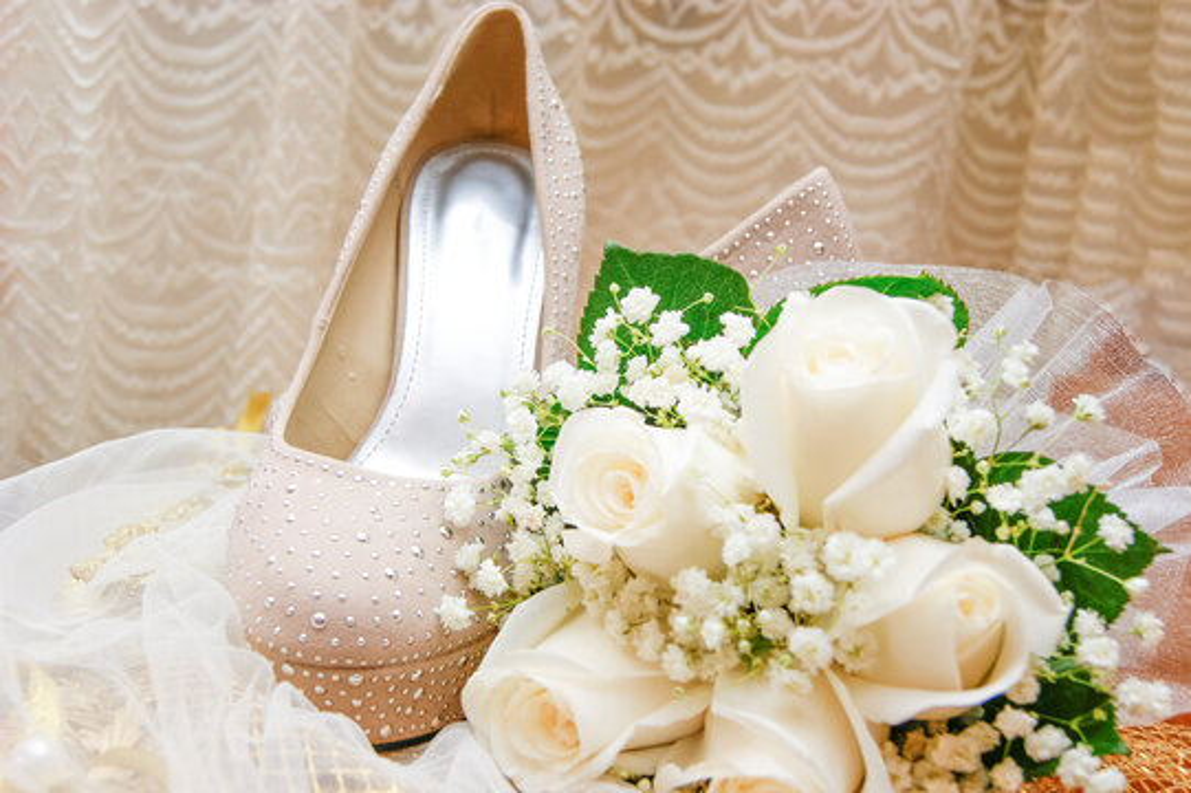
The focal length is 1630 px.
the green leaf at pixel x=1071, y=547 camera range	15.4 in
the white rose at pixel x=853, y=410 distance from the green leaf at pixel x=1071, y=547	2.8 in
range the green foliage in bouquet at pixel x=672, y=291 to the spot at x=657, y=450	3.1 in
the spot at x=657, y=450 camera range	15.3 in
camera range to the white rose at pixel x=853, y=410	14.4 in
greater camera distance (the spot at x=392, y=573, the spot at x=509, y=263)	The spot at x=509, y=263
